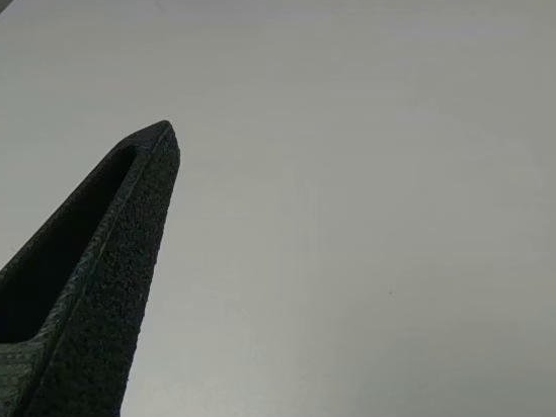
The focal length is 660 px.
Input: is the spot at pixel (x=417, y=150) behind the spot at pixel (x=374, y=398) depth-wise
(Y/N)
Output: Y
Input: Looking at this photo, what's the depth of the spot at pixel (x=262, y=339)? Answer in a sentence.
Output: The camera is 255mm from the spot at pixel (x=262, y=339).
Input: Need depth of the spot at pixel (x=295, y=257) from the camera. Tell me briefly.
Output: About 281mm.
